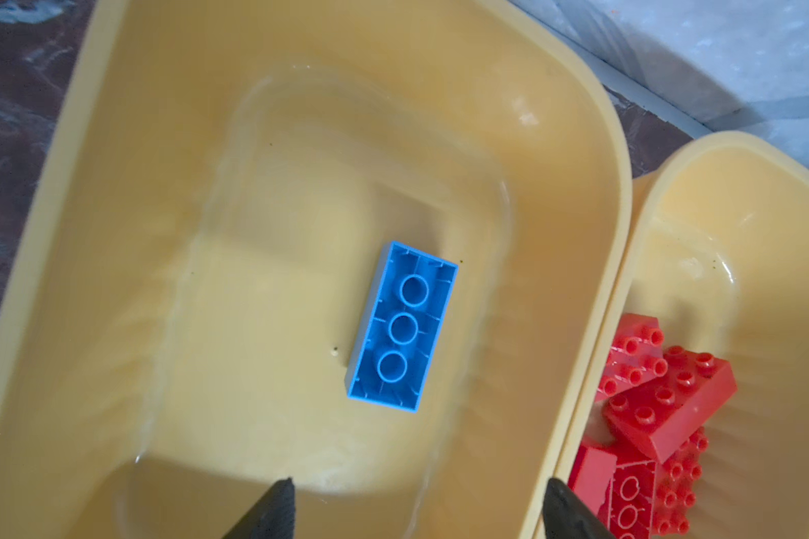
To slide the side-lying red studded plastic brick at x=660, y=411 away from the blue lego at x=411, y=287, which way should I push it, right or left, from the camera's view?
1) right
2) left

1

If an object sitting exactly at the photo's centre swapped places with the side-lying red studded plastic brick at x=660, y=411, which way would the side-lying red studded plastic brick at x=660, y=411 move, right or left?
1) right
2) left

2

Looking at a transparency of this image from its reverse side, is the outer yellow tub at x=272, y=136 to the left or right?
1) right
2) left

1

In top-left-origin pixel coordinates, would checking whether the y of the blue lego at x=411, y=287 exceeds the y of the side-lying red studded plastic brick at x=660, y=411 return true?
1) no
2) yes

1

